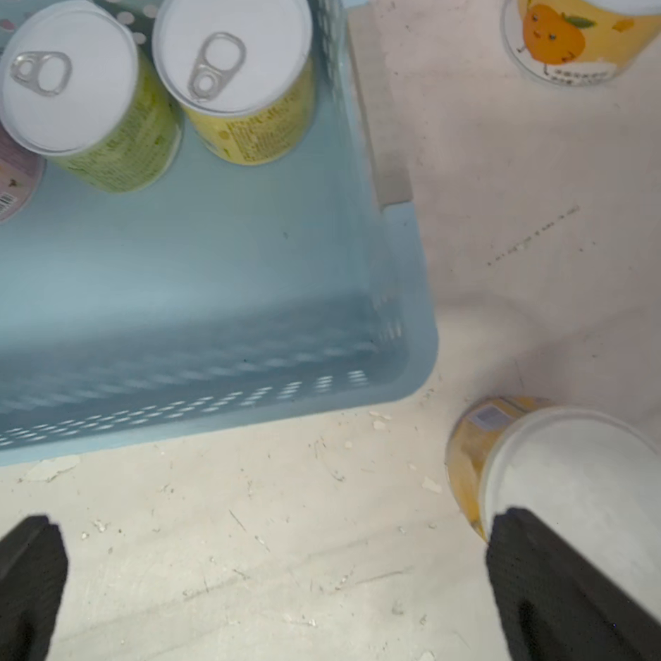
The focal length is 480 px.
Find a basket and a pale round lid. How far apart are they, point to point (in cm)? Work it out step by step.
Basket: at (220, 299), depth ≈ 26.5 cm
Pale round lid: at (65, 84), depth ≈ 23.2 cm
Difference across the image ≈ 12.3 cm
Depth difference = 26.5 − 23.2 = 3.3 cm
Distance = √(difference across the image² + depth difference²) = √(12.3² + 3.3²) = 12.7 cm
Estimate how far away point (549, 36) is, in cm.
23.4
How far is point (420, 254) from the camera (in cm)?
17.2
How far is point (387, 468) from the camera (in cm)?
24.1
